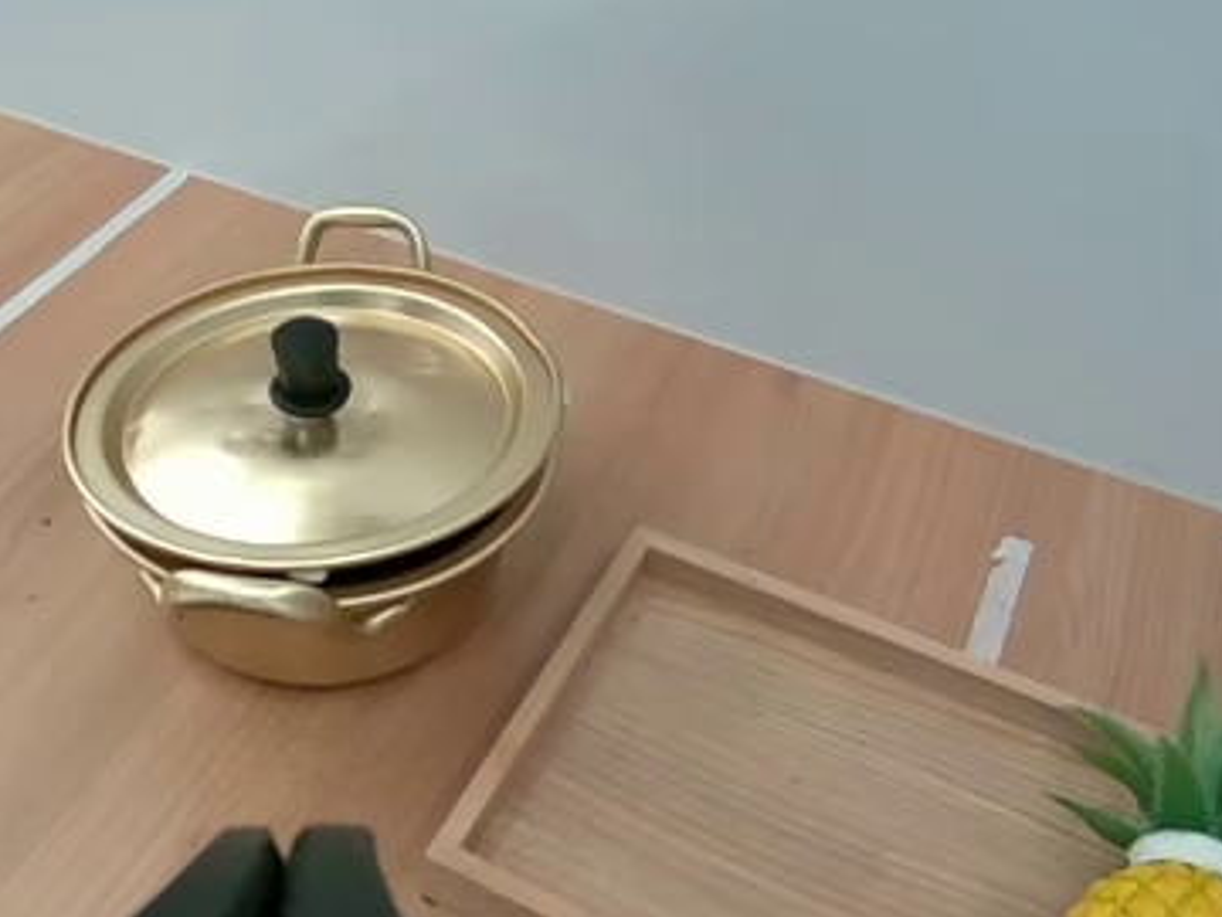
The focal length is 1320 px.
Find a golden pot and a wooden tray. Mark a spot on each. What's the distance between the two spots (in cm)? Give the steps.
Golden pot: pixel (313, 446), depth ≈ 43.6 cm
Wooden tray: pixel (758, 810), depth ≈ 42.1 cm
Offset across the image ≈ 18.6 cm
Depth offset = 43.6 - 42.1 = 1.5 cm
Total distance = √(offset across the image² + depth offset²) = √(18.6² + 1.5²) = 18.7 cm
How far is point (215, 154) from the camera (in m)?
0.682
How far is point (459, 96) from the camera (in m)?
0.584
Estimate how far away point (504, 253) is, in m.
0.631
